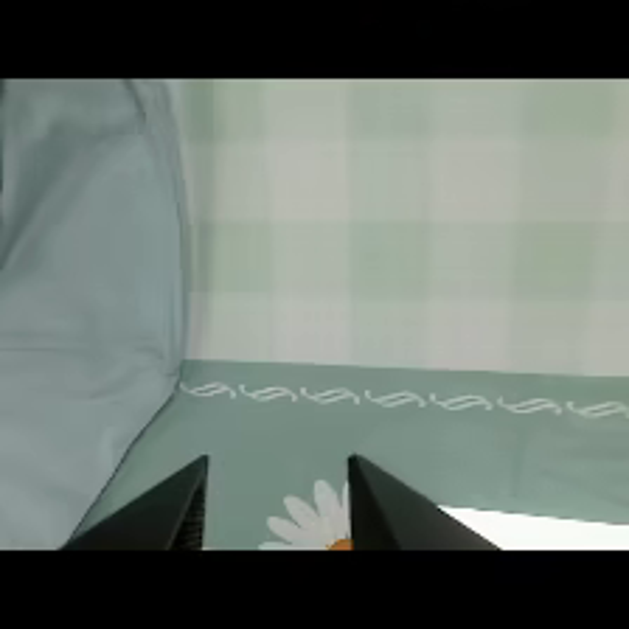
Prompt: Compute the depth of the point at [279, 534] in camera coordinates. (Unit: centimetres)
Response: It's 40.6 cm away.

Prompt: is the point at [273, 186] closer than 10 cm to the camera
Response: no

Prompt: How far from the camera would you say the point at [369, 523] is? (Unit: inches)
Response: It's about 6.7 in away.

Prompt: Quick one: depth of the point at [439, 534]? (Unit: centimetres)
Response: It's about 13.8 cm away.

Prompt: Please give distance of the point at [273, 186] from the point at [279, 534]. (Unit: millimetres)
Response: It's about 214 mm.

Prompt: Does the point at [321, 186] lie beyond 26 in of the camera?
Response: no

